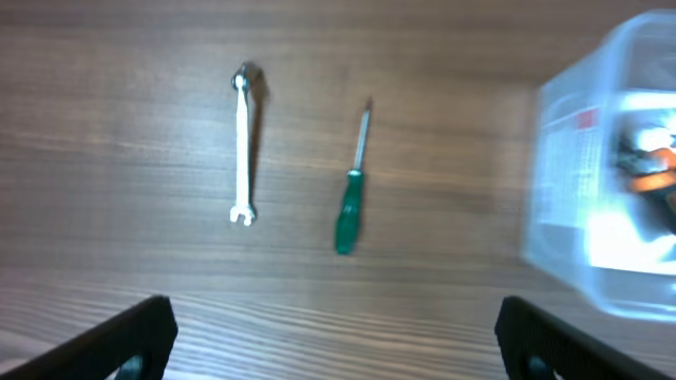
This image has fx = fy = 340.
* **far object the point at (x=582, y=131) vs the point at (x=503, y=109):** point at (x=503, y=109)
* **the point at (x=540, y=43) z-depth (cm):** 30.3
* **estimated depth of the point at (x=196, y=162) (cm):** 30.9
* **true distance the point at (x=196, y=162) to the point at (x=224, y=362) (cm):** 18.3
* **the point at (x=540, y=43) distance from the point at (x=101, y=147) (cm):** 40.7
